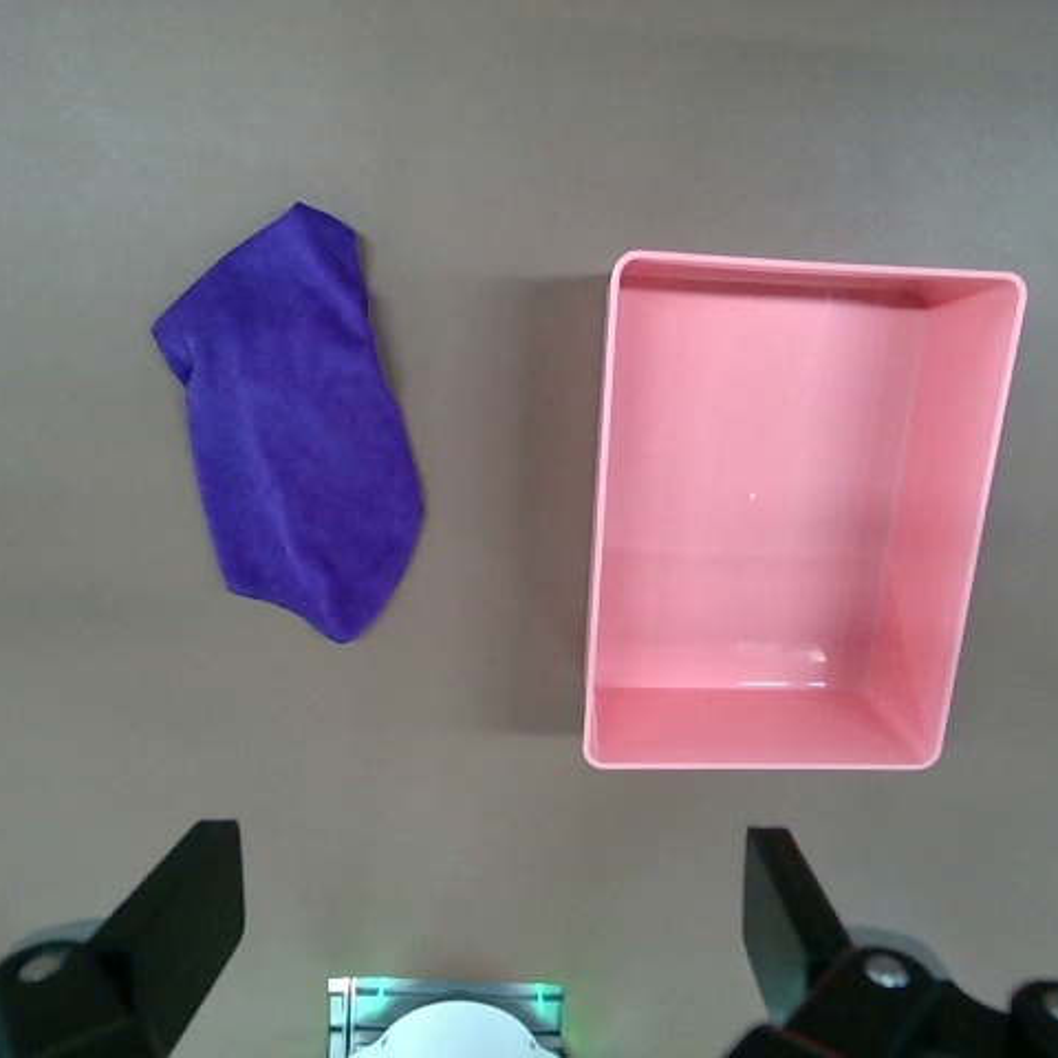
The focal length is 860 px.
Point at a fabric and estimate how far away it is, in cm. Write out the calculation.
Position in the image: (305, 468)
Edge pixels: (243, 243), (345, 640)
Span in the image = sqrt((345 - 243)^2 + (640 - 243)^2) = 410 px
Real span ≈ 27.5 cm
Distance from the camera = focal length * real span / span in the image = 860 * 27.5 / 410 = 57.7 cm
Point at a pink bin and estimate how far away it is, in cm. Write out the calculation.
Position in the image: (805, 413)
Edge pixels: (598, 507), (978, 530)
Span in the image = sqrt((978 - 598)^2 + (530 - 507)^2) = 381 px
Real span ≈ 24.7 cm
Distance from the camera = focal length * real span / span in the image = 860 * 24.7 / 381 = 55.8 cm
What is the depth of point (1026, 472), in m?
0.618
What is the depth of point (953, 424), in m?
0.556
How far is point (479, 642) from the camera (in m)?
0.629
